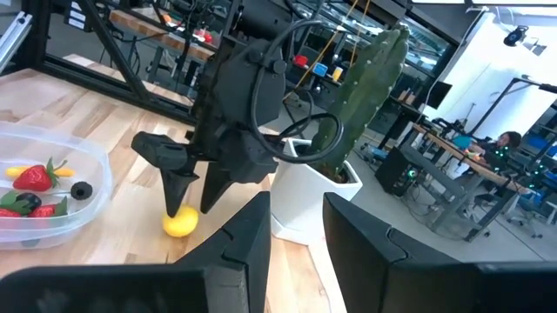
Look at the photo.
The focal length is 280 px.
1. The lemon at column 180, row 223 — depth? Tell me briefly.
About 0.36 metres.
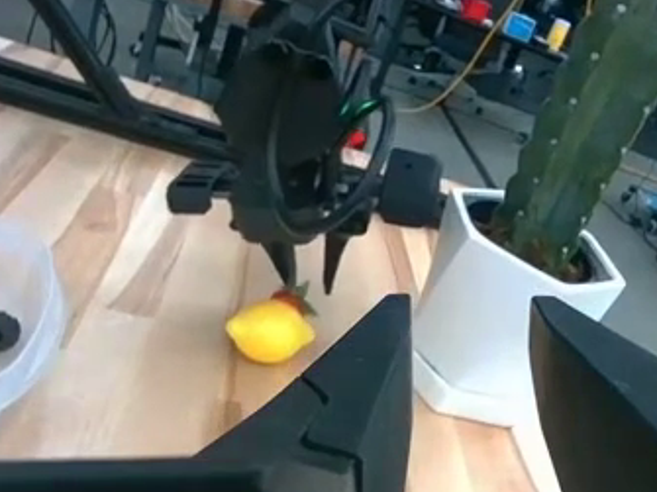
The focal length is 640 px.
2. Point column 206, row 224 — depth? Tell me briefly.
About 0.61 metres.
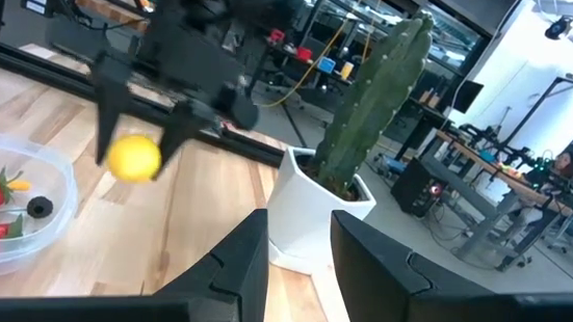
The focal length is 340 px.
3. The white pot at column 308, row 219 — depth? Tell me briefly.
About 0.45 metres.
